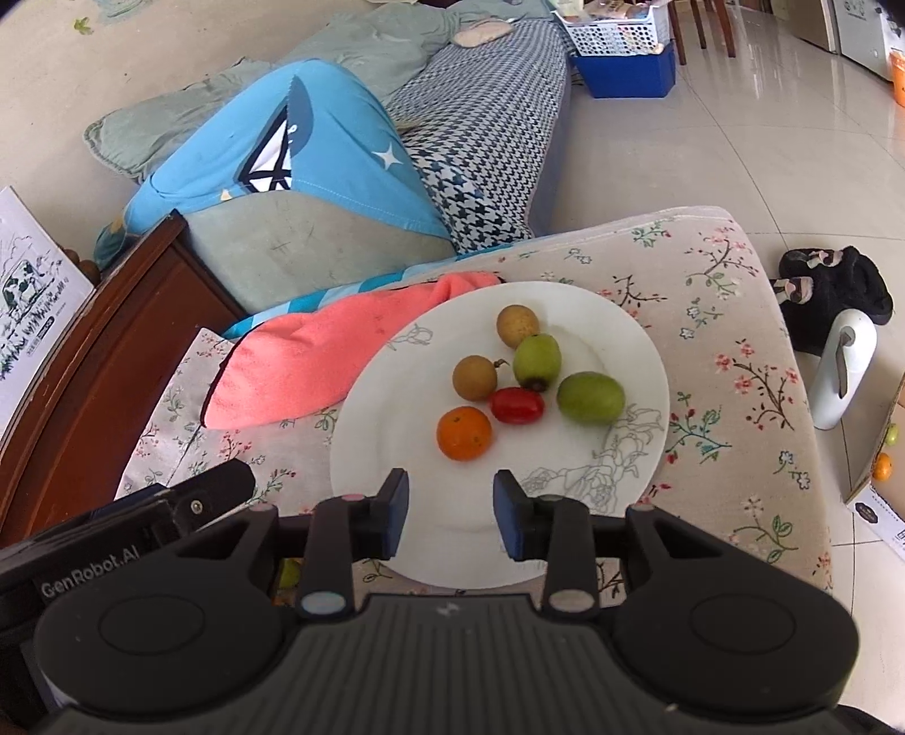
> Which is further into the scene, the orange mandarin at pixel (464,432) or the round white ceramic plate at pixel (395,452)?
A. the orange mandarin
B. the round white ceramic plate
B. the round white ceramic plate
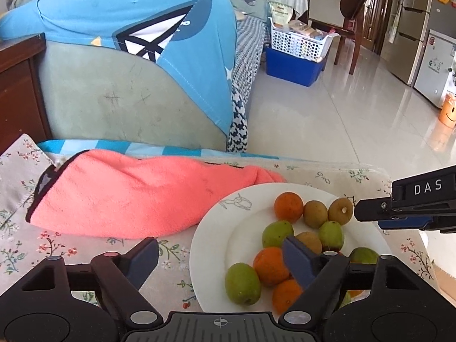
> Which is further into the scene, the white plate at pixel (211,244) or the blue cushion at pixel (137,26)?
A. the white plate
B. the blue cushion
B. the blue cushion
